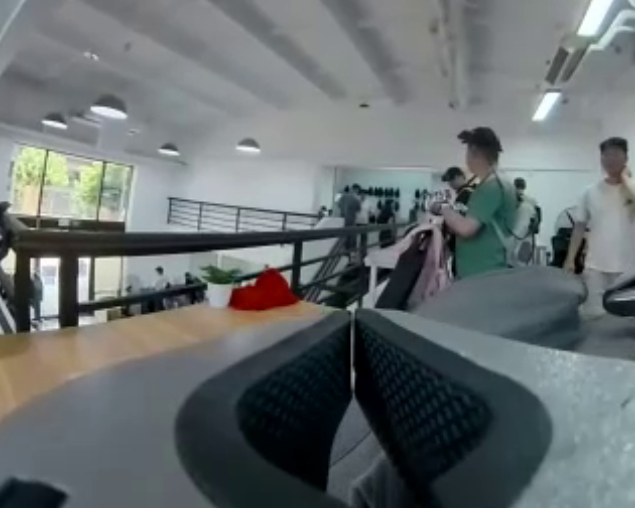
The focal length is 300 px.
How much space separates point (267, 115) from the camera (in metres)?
6.26

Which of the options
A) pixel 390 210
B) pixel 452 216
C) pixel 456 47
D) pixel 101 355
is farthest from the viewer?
pixel 390 210

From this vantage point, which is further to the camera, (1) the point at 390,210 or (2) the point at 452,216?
(1) the point at 390,210

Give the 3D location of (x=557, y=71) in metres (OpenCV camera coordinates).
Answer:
(2.616, -1.812, 2.269)

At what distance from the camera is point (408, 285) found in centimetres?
164.7

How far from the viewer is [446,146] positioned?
5.30 metres

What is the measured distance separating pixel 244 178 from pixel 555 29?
20.238 feet

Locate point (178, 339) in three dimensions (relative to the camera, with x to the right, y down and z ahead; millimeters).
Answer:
(-419, 274, 938)

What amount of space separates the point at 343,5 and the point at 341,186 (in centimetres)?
375.7

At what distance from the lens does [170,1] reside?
3.01 m

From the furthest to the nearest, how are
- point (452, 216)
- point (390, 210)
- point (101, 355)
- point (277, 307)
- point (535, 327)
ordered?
point (390, 210), point (452, 216), point (277, 307), point (101, 355), point (535, 327)

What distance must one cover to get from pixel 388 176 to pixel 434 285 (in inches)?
183.68

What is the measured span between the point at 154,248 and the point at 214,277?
0.860 feet

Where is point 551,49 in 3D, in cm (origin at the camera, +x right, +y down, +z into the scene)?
(306.9, -247.3, 263.7)

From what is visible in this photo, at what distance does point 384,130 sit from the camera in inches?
221.68

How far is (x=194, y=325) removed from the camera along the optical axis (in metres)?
1.06

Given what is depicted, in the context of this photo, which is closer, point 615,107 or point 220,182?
point 615,107

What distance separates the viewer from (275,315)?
1290mm

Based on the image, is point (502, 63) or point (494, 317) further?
point (502, 63)

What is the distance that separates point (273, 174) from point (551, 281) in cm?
642.7

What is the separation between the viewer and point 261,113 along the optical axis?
6.28m

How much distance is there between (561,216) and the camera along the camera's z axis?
14.827ft

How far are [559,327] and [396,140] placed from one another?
19.723ft
